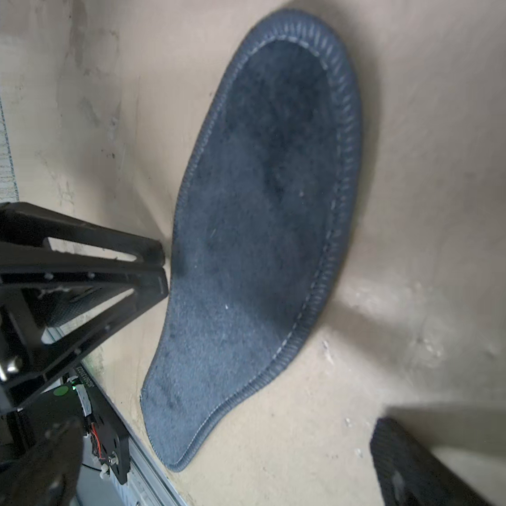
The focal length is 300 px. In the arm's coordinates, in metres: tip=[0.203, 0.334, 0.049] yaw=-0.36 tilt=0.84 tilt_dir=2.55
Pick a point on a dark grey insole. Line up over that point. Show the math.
Dark grey insole: pixel (267, 188)
Where the gripper would land: (301, 383)
Error right in the image: about -0.016 m
Error up in the image: about 0.070 m
Image right, in the arm's axes = (cos(yaw), sin(yaw)) = (cos(-0.36), sin(-0.36)) = (0.936, -0.352)
Image up, in the arm's axes = (-sin(yaw), cos(yaw)) = (0.352, 0.936)
Move = error right * image right + error up * image up = -0.016 * (0.936, -0.352) + 0.070 * (0.352, 0.936) = (0.010, 0.071) m
Target = tip + move = (0.203, 0.334) + (0.010, 0.071) = (0.213, 0.405) m
Length of the move = sqrt(0.010^2 + 0.071^2) = 0.072 m
Already lined up (within 0.02 m)? 0.072 >= 0.02, so no
